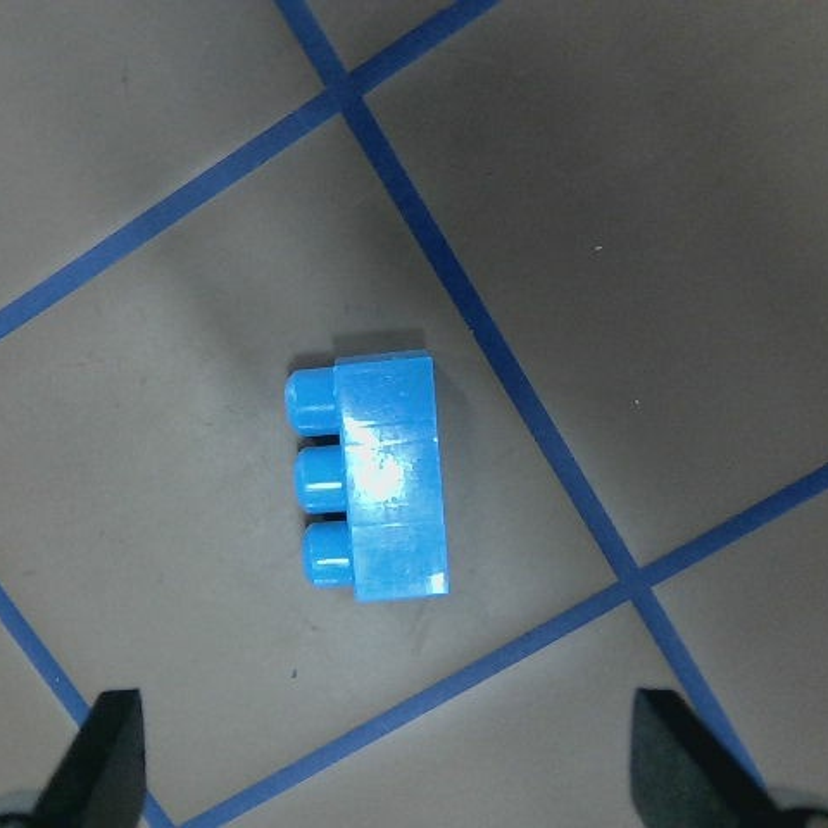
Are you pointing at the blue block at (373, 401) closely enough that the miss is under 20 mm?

No

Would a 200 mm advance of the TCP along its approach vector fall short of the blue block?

No

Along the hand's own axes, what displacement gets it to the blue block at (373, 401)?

Right 2 mm, up 51 mm and forward 120 mm

